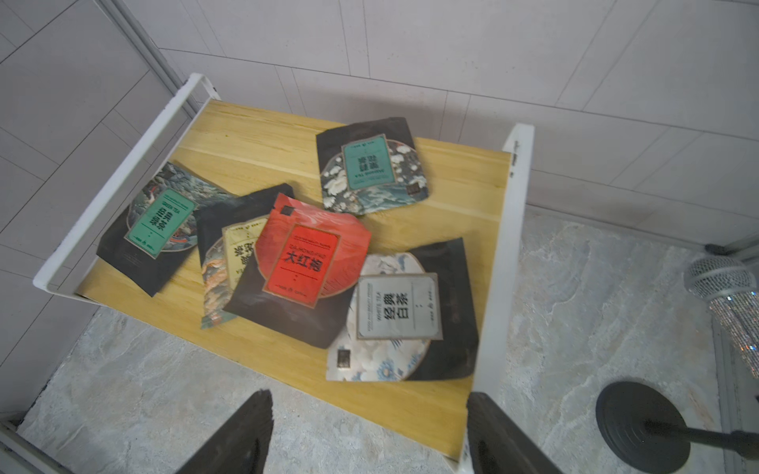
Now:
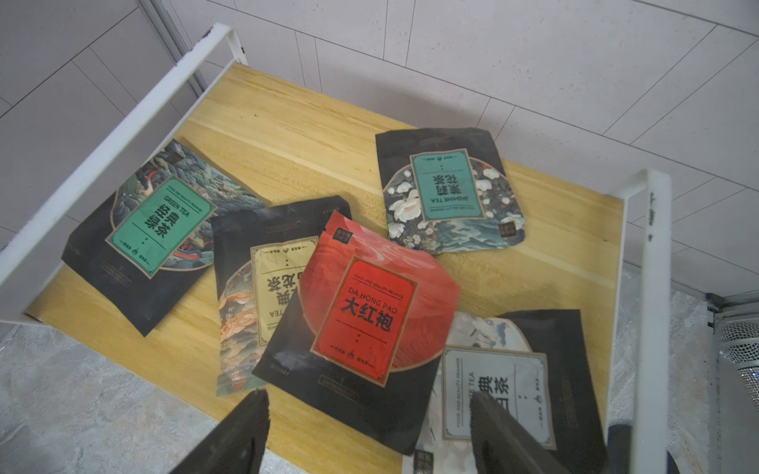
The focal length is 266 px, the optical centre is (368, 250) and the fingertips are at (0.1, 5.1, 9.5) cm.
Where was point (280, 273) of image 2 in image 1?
[243, 243]
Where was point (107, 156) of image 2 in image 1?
[120, 178]
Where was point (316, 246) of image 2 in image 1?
[268, 220]
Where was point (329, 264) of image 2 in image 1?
[277, 231]
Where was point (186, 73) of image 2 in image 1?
[170, 115]
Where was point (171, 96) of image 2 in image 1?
[159, 134]
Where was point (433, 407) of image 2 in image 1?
[350, 319]
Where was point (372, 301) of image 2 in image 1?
[306, 252]
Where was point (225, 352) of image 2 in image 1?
[206, 301]
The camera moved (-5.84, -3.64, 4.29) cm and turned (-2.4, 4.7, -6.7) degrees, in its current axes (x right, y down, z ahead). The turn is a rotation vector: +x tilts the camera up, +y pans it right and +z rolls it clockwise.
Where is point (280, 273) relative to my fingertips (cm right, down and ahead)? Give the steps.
Match in image 1: (243, 243)
Lens distortion: small
Without the rotation = (243, 243) rotated by (2.4, -4.7, 6.7) degrees = (217, 215)
Shift in x = 217 − 280 = -63 px
Pixels from centre = 217 − 368 = -151 px
Depth = (focal length × move right − pixels from centre × move ahead) ÷ shift = (266 × (-5.84) − (-151) × 4.29) ÷ (-63) = (-1553.44 − (-647.79)) ÷ (-63) = -905.65 ÷ (-63) = 14.4 cm
Right of the camera = (x − centre x) × depth ÷ focal length = (280 − 368) × 14.4 ÷ 266 = -4.8 cm
Down from the camera = (y − centre y) × depth ÷ focal length = (273 − 250) × 14.4 ÷ 266 = 1.2 cm
Offset = (right, down, depth) − fingertips = (-4.8, 1.2, 14.4) − (0.1, 5.1, 9.5) = (-4.9, -3.9, 4.9) cm
If I closed now, would that point be between the fingertips? no
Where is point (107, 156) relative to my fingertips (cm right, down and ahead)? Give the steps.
Match in image 1: (120, 178)
Lens distortion: small
Without the rotation = (120, 178) rotated by (2.4, -4.7, 6.7) degrees = (84, 126)
Shift in y = 126 − 156 = -30 px
Pixels from centre = 126 − 250 = -124 px
Depth = (focal length × move down − pixels from centre × move ahead) ÷ shift = (266 × (-3.64) − (-124) × 4.29) ÷ (-30) = (-968.24 − (-531.96)) ÷ (-30) = -436.28 ÷ (-30) = 14.5 cm
Right of the camera ≈ -14.2 cm
Down from the camera ≈ -4.9 cm
Offset = (right, down, depth) − fingertips = (-14.2, -4.9, 14.5) − (0.1, 5.1, 9.5) = (-14.3, -10.0, 5.0) cm
If I closed now, would that point be between the fingertips? no
